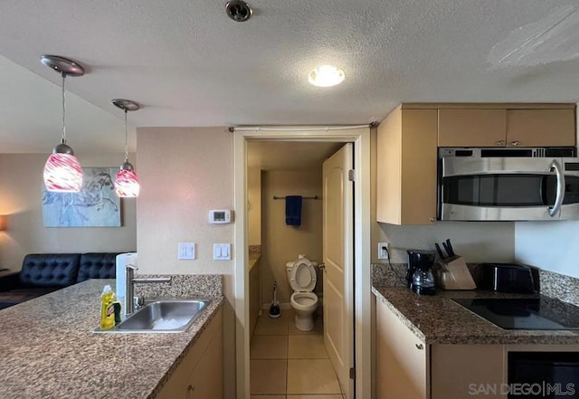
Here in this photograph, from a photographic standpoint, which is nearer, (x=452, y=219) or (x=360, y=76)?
(x=360, y=76)

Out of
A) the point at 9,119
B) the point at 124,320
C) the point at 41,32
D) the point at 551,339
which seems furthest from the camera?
the point at 9,119

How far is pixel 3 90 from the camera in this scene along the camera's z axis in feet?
5.81

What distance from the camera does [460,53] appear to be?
1009 millimetres

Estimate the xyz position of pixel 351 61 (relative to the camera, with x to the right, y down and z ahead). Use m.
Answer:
(0.25, -0.55, 1.06)

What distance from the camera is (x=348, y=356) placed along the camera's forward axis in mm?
1994

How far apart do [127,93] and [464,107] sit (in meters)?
1.85

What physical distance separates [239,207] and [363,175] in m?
0.91

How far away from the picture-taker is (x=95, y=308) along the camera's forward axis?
169cm

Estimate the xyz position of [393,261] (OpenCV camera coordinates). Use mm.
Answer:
(732, 434, 1870)

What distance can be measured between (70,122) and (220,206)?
1756 millimetres

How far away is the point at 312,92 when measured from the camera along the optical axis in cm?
135

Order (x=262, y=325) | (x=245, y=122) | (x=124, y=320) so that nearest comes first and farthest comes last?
(x=124, y=320) → (x=245, y=122) → (x=262, y=325)

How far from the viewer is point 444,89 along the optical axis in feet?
4.36

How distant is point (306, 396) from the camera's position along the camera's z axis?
209 cm

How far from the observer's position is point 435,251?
6.10 feet

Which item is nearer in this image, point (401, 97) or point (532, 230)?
point (401, 97)

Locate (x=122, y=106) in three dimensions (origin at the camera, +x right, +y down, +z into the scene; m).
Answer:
(-0.95, -0.53, 1.50)

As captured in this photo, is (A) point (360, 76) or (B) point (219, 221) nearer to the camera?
(A) point (360, 76)

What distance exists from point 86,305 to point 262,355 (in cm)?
167

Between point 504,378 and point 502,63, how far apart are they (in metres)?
1.37

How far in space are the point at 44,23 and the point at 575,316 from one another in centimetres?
260

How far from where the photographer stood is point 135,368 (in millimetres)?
1018
